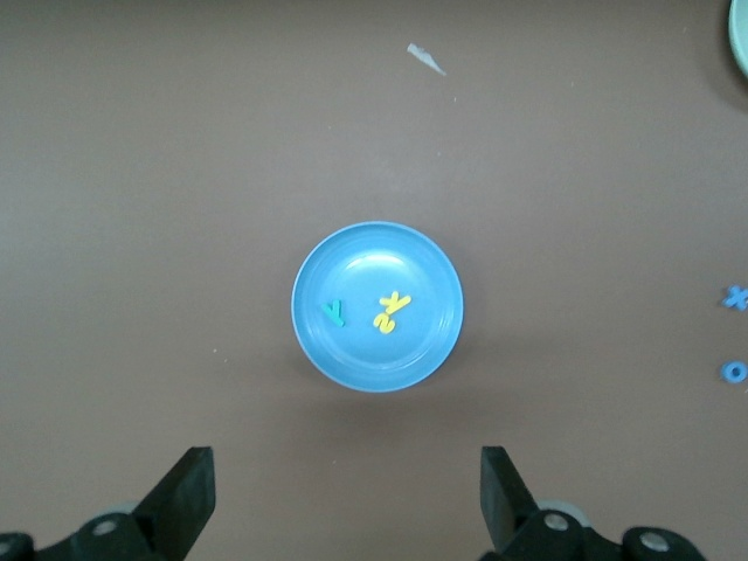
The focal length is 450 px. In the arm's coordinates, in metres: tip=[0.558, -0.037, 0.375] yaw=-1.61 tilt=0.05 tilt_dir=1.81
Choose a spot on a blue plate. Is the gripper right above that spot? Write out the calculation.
Blue plate: at (378, 291)
Going straight down, the gripper lands at: (383, 306)
Offset right in the picture ≈ -0.007 m
Offset up in the picture ≈ 0.017 m
Picture right, in the arm's axes = (cos(yaw), sin(yaw)) = (cos(-1.61), sin(-1.61)) = (-0.039, -0.999)
Picture up, in the arm's axes = (-sin(yaw), cos(yaw)) = (0.999, -0.039)
Move = offset right × picture right + offset up × picture up = -0.007 × (-0.039, -0.999) + 0.017 × (0.999, -0.039) = (0.017, 0.006) m
Goal = tip + move = (0.558, -0.037) + (0.017, 0.006) = (0.575, -0.031) m
Distance to move = √(0.017² + 0.006²) = 0.018 m
Lined up (within 0.02 m)? 0.018 < 0.02, so yes
